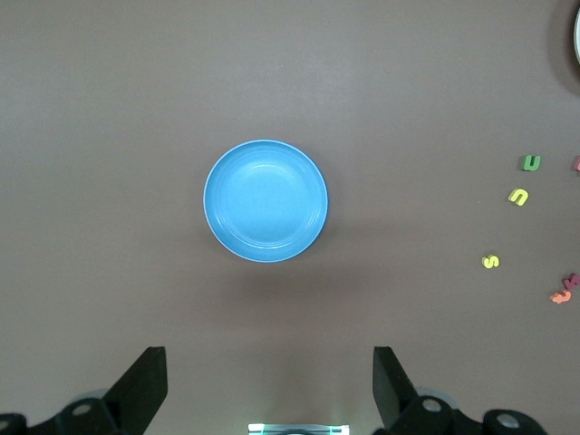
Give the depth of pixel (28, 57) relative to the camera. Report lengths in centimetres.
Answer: 53.4 cm, roughly.
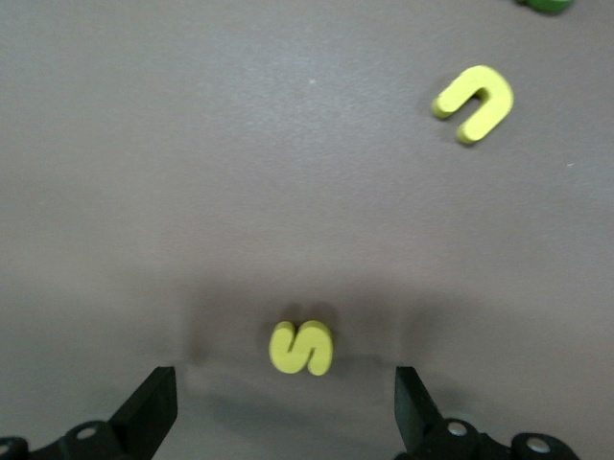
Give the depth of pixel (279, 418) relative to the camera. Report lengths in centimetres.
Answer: 15.6 cm, roughly.
